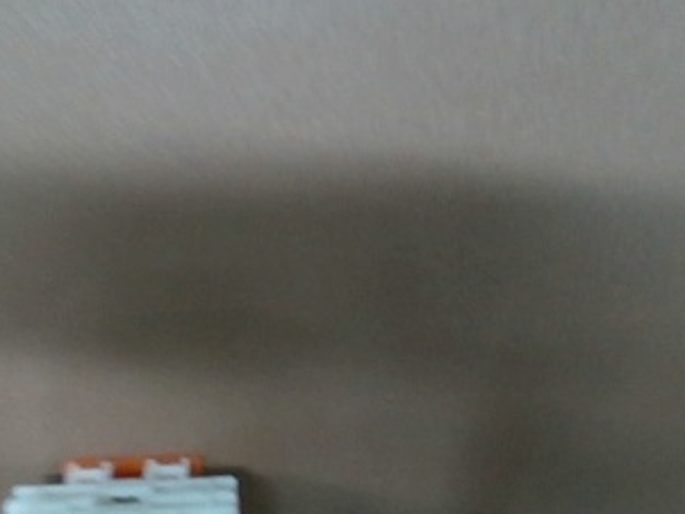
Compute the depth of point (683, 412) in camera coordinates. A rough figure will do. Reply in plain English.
In this image, the depth of point (683, 412) is roughly 6 in.
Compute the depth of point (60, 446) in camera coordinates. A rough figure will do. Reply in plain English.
In this image, the depth of point (60, 446) is roughly 6 in.
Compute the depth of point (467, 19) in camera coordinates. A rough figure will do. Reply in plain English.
In this image, the depth of point (467, 19) is roughly 5 in.
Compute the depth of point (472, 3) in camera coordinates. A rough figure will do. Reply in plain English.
In this image, the depth of point (472, 3) is roughly 5 in.
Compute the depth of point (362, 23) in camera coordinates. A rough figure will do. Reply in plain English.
In this image, the depth of point (362, 23) is roughly 5 in.
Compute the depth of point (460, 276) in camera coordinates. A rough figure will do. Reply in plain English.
In this image, the depth of point (460, 276) is roughly 6 in.
